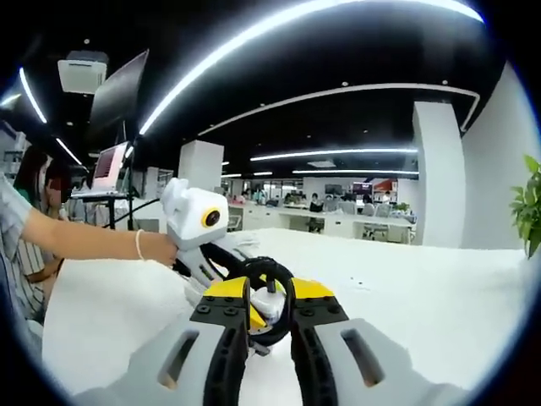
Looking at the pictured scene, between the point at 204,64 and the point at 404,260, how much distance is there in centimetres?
271.3

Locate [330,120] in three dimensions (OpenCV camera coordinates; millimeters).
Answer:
(1318, -1763, 3394)

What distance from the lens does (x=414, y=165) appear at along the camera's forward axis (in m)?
3.84

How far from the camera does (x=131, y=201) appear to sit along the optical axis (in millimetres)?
1343

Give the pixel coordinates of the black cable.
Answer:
(270,275)

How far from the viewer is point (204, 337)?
51mm

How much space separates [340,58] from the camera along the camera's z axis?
1.64 m

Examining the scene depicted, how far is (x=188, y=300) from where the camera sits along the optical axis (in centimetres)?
27.1

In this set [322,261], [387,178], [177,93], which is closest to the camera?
[322,261]

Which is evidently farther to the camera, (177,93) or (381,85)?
(177,93)

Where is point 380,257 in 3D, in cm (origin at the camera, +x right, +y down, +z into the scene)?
(43.5, 21.5, 57.7)

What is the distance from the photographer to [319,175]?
5.05 m

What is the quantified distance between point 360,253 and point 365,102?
3033mm

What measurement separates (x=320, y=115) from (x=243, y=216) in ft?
8.58

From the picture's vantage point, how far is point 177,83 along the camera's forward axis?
2.11 meters

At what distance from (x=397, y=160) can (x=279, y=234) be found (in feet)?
17.03

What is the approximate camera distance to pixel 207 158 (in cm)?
468.1

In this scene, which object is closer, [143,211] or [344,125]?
[143,211]
